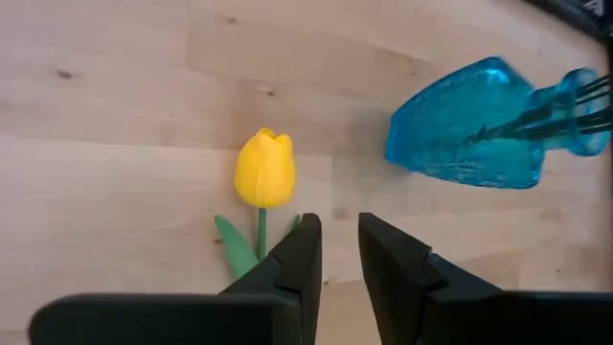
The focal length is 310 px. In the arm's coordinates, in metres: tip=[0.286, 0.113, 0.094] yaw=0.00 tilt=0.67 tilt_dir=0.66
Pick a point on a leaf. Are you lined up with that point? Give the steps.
Leaf: pixel (243, 262)
Going straight down, the gripper lands at: (238, 211)
Error right in the picture ≈ 0.004 m
Error up in the picture ≈ -0.032 m
Picture right, in the arm's axes = (cos(yaw), sin(yaw)) = (cos(0.00), sin(0.00)) = (1.000, 0.000)
Picture up, in the arm's axes = (-sin(yaw), cos(yaw)) = (0.000, 1.000)
Move = error right × picture right + error up × picture up = 0.004 × (1.000, 0.000) + (-0.032) × (0.000, 1.000) = (0.004, -0.032) m
Target = tip + move = (0.286, 0.113) + (0.004, -0.032) = (0.290, 0.081) m
Length of the move = √(0.004² + (-0.032)²) = 0.032 m
Lined up (within 0.02 m)? 0.032 ≥ 0.02, so no
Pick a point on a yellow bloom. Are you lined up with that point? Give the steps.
Yellow bloom: pixel (264, 176)
Going straight down, the gripper lands at: (238, 211)
Error right in the picture ≈ 0.007 m
Error up in the picture ≈ 0.021 m
Picture right, in the arm's axes = (cos(yaw), sin(yaw)) = (cos(0.00), sin(0.00)) = (1.000, 0.000)
Picture up, in the arm's axes = (-sin(yaw), cos(yaw)) = (0.000, 1.000)
Move = error right × picture right + error up × picture up = 0.007 × (1.000, 0.000) + 0.021 × (0.000, 1.000) = (0.007, 0.021) m
Target = tip + move = (0.286, 0.113) + (0.007, 0.021) = (0.293, 0.134) m
Length of the move = √(0.007² + 0.021²) = 0.022 m
Lined up (within 0.02 m)? 0.022 ≥ 0.02, so no
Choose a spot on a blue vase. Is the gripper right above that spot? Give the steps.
Blue vase: pixel (447, 144)
Going straight down, the gripper lands at: (238, 211)
Error right in the picture ≈ 0.111 m
Error up in the picture ≈ 0.042 m
Picture right, in the arm's axes = (cos(yaw), sin(yaw)) = (cos(0.00), sin(0.00)) = (1.000, 0.000)
Picture up, in the arm's axes = (-sin(yaw), cos(yaw)) = (0.000, 1.000)
Move = error right × picture right + error up × picture up = 0.111 × (1.000, 0.000) + 0.042 × (0.000, 1.000) = (0.111, 0.042) m
Target = tip + move = (0.286, 0.113) + (0.111, 0.042) = (0.397, 0.155) m
Length of the move = √(0.111² + 0.042²) = 0.119 m
Lined up (within 0.02 m)? 0.119 ≥ 0.02, so no
